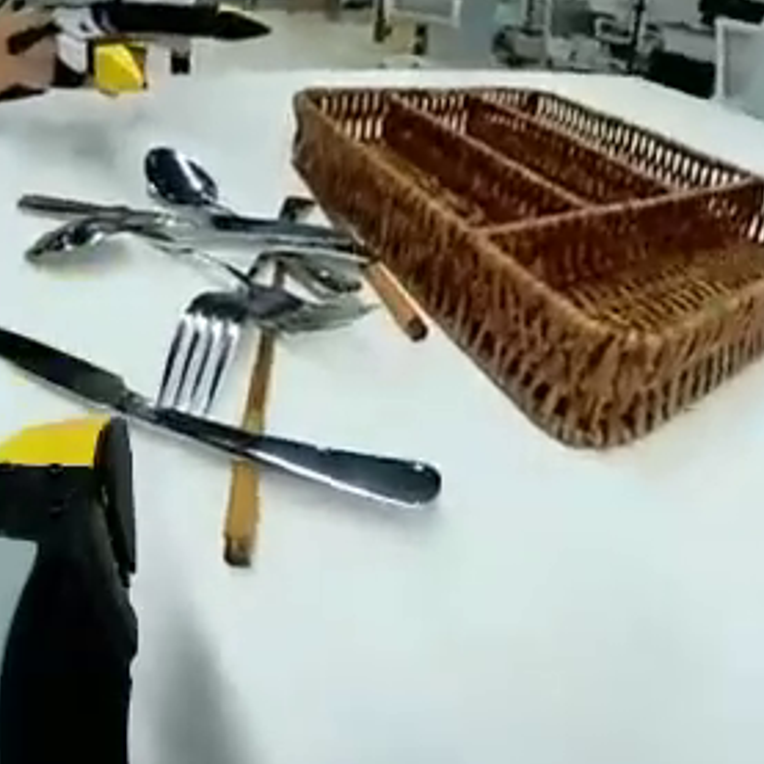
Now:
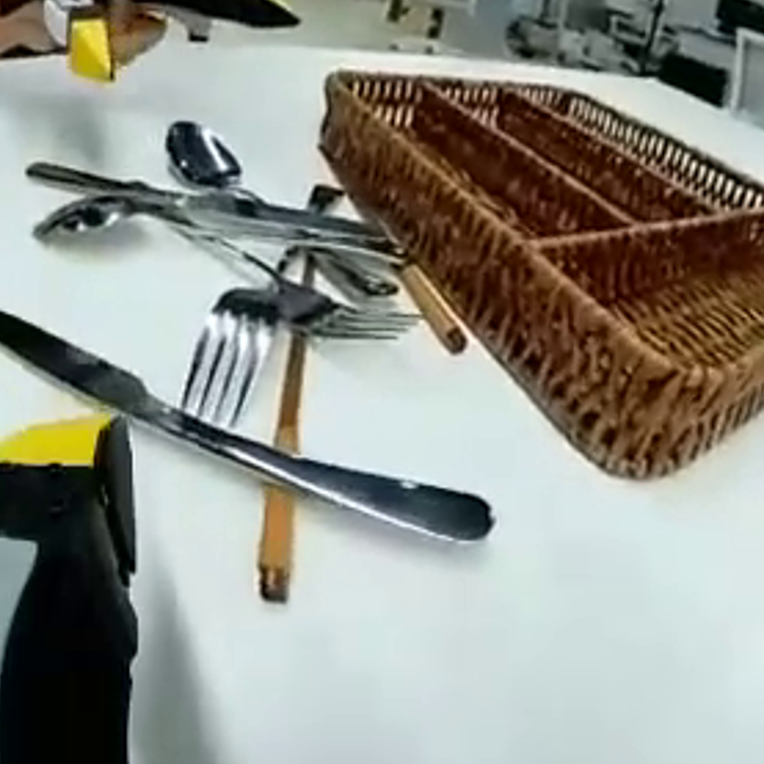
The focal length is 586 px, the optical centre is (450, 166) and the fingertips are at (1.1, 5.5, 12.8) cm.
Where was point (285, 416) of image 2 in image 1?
[253, 401]
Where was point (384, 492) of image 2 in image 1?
[340, 462]
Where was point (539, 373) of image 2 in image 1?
[494, 353]
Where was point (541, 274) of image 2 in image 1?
[486, 257]
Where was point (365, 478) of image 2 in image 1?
[325, 452]
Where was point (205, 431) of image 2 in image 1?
[180, 419]
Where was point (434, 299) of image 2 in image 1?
[397, 292]
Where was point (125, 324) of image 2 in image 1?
[109, 331]
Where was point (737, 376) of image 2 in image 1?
[679, 341]
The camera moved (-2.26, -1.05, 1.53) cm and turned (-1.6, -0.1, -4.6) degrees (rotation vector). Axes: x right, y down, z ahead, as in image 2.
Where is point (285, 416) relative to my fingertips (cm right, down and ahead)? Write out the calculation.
Match in image 1: (253, 401)
Lens distortion: significant, but it mostly cancels in the depth
With the camera's turn undone = (253, 401) rotated by (1.6, 0.1, 4.6) degrees = (239, 366)
Parallax in y = 366 - 416 = -50 px
Pixels from centre = 366 - 166 = 200 px
Depth = (focal length * move down - pixels from centre * move ahead) / parallax = (586 * (-1.05) - 200 * 1.53) / (-50) = (-615.3 - 306) / (-50) = -921.3 / (-50) = 18.4 cm
Right of the camera ~ -5.7 cm
Down from the camera ~ 8.7 cm
From the fingertips = (right, down, depth) - fingertips = (-5.7, 8.7, 18.4) - (1.1, 5.5, 12.8) = (-6.8, 3.2, 5.6) cm
Would the fingertips close on that exact spot? no
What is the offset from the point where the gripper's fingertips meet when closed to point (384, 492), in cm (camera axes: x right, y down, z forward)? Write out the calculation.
Match in image 1: (340, 462)
Lens distortion: too large to triangulate
Depth by eye ~ 15.2 cm
Right of the camera ~ -1.9 cm
Down from the camera ~ 9.6 cm
From the fingertips = (right, down, depth) - fingertips = (-1.9, 9.6, 15.2) - (1.1, 5.5, 12.8) = (-3.0, 4.1, 2.4) cm
Would the fingertips close on that exact spot? no
